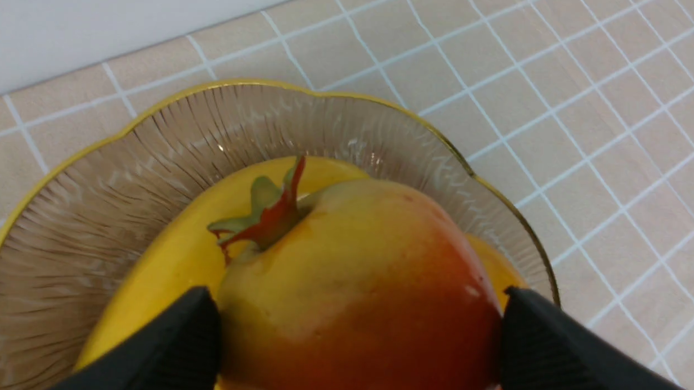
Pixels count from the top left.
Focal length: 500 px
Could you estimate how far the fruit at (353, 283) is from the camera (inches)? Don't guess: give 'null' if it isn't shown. Looks like 3.9 inches.
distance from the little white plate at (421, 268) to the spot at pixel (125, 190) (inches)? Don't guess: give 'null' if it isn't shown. null
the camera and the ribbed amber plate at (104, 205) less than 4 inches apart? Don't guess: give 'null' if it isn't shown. No.
